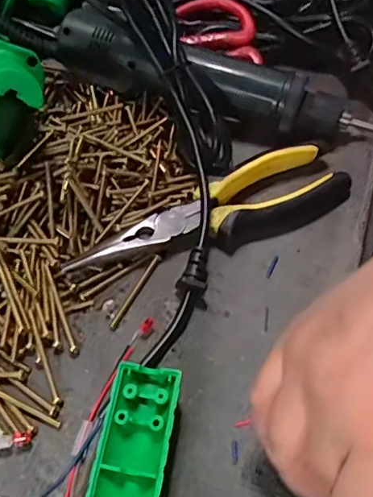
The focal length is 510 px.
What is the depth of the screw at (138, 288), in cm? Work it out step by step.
Edges: (159, 255), (110, 330)
Physical span parallel to the image plane ≈ 5.4 cm
Span in the image = √((159 - 110)² + (330 - 255)²) = 90 px
Distance = focal length · physical span / span in the image = 510 · 5.4 / 90 = 30.6 cm
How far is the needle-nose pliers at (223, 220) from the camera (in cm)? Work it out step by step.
Edges: (61, 271), (318, 154)
Physical span parallel to the image plane ≈ 18.4 cm
Span in the image = √((318 - 61)² + (271 - 154)²) = 282 px
Distance = focal length · physical span / span in the image = 510 · 18.4 / 282 = 33.3 cm
